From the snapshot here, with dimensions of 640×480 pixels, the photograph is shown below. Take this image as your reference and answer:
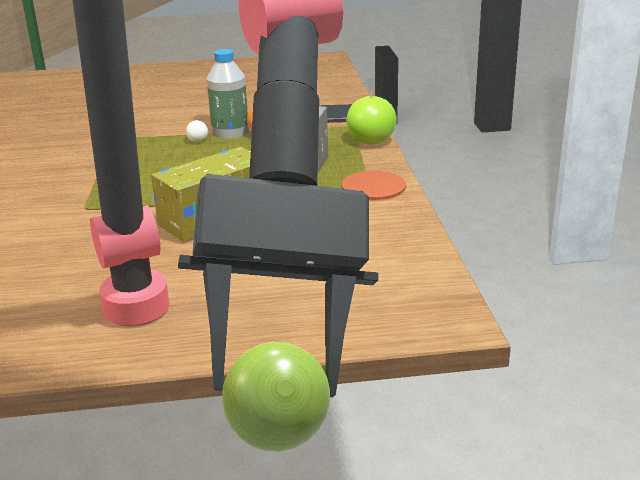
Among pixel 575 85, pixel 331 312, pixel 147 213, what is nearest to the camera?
pixel 331 312

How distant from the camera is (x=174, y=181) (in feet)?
3.355

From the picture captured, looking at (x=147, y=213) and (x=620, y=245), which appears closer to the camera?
(x=147, y=213)

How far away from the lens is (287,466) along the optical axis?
178.8 centimetres

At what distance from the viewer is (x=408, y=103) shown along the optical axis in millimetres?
3832

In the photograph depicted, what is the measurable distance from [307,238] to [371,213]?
0.577 metres

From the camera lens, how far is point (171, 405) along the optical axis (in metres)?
1.978

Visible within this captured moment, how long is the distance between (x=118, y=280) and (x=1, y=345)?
135mm

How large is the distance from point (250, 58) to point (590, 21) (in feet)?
3.139

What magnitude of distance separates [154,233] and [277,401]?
41.8 centimetres

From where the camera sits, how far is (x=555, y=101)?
12.456 ft

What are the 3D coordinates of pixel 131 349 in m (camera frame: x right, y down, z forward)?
(-0.191, 0.111, 0.842)

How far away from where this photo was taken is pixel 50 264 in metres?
1.001

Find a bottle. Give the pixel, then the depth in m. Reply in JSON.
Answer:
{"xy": [227, 97], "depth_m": 1.314}

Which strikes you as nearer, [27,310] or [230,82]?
[27,310]

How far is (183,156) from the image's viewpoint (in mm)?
1285

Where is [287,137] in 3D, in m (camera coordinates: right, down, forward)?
(-0.021, -0.066, 0.539)

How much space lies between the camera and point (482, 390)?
1993 millimetres
